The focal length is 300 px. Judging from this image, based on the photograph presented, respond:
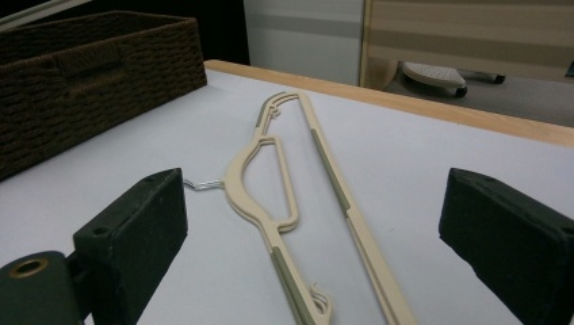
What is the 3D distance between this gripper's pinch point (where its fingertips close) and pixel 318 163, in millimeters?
240

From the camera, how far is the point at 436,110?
18.47 inches

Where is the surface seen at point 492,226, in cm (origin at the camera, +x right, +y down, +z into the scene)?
(5.4, 1.7, 7.6)

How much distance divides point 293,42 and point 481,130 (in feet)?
4.623

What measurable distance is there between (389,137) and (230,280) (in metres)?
0.264

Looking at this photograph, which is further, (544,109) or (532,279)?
(544,109)

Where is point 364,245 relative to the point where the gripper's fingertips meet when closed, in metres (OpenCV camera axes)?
(0.056, 0.063, 0.132)

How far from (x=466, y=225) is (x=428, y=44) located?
1475 millimetres

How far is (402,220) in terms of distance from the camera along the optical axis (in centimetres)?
27.2

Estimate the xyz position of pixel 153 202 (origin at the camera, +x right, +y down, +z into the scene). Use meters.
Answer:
(-0.034, 0.010, 0.075)

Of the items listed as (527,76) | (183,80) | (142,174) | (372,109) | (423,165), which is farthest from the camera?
(527,76)

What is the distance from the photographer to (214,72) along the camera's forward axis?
62.5 cm

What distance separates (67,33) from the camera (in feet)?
1.880

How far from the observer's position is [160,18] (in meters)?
0.551

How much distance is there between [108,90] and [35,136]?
0.110 meters

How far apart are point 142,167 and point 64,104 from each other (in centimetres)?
14.5

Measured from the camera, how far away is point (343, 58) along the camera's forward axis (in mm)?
1548

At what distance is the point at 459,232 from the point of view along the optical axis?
0.290ft

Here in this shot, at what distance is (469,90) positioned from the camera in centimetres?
180.3

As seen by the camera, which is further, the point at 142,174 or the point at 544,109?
the point at 544,109

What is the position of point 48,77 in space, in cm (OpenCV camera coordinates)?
(-30.2, -10.7, 36.9)

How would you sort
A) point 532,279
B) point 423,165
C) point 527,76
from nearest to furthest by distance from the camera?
point 532,279 → point 423,165 → point 527,76

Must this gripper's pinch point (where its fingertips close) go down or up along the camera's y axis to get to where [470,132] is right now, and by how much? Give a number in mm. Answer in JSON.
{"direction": "up", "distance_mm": 46}

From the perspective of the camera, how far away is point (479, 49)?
121.8 centimetres

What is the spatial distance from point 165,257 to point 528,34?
4.879 ft

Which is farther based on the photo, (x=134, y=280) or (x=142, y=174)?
(x=142, y=174)

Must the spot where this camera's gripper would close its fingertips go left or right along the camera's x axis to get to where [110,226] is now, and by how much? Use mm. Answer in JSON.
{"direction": "left", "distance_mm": 46}
